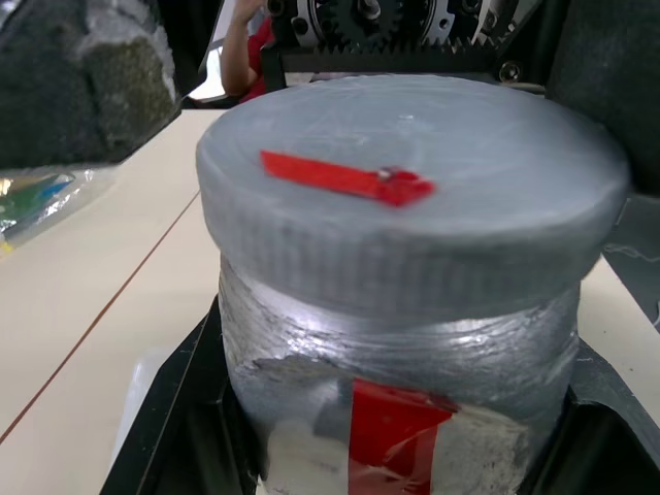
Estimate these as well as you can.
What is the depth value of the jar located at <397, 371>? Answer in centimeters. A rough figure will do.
roughly 5 centimeters
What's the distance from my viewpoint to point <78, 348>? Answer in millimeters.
roughly 264 millimeters
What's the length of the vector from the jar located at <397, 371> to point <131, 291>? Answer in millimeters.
roughly 302 millimeters
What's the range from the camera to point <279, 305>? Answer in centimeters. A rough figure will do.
roughly 5 centimeters
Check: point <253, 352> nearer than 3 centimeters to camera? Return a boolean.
false
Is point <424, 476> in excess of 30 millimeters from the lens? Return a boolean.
true
